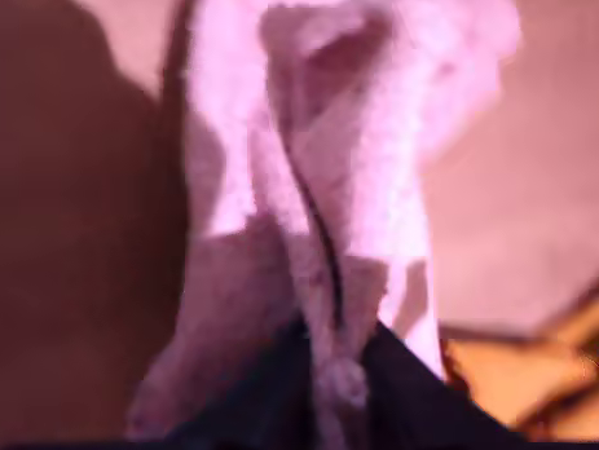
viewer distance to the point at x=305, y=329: 0.12 metres
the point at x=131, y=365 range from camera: 0.16 metres
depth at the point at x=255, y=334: 0.13 metres
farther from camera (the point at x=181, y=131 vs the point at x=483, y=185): The point at x=483, y=185
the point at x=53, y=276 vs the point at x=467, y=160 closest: The point at x=53, y=276
